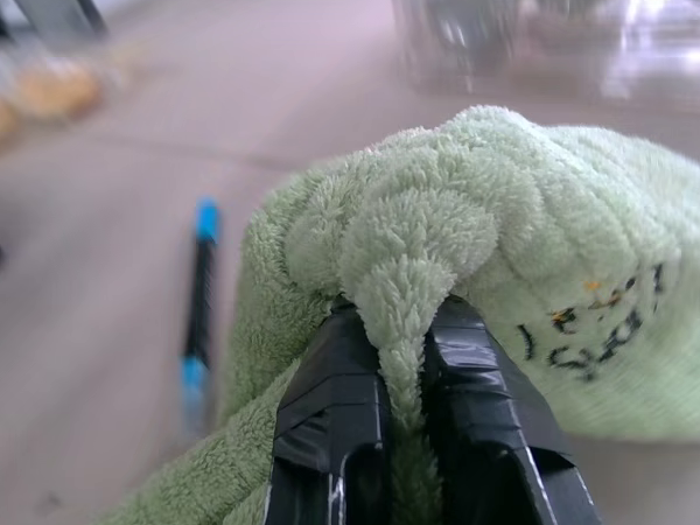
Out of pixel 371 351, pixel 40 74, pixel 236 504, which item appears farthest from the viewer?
pixel 40 74

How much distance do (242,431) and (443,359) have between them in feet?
0.17

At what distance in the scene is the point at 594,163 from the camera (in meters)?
0.11

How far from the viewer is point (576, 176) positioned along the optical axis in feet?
0.31

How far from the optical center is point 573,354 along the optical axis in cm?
10.8

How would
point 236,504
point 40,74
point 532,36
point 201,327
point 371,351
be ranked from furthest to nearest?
point 40,74
point 532,36
point 201,327
point 236,504
point 371,351

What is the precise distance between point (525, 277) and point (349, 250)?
0.04 meters

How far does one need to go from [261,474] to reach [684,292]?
4.03 inches

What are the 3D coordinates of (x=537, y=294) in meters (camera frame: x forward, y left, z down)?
(0.096, -0.039, 0.007)

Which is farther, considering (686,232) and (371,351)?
(686,232)

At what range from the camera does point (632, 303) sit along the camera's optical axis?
4.05 inches

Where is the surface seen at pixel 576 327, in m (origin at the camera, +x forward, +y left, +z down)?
(0.103, -0.051, 0.015)

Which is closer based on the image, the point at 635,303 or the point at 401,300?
the point at 401,300

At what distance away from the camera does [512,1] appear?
288 mm

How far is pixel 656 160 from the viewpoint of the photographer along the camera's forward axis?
0.12 metres

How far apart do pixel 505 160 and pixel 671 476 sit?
111 mm

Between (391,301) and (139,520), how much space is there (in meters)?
0.07

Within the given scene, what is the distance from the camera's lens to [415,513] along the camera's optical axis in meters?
0.06

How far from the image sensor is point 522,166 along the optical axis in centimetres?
9.1

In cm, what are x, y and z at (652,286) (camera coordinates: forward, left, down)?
(10.2, -6.7, 0.5)

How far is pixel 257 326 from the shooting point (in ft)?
0.34

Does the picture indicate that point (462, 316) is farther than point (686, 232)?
No

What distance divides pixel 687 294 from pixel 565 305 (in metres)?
0.03
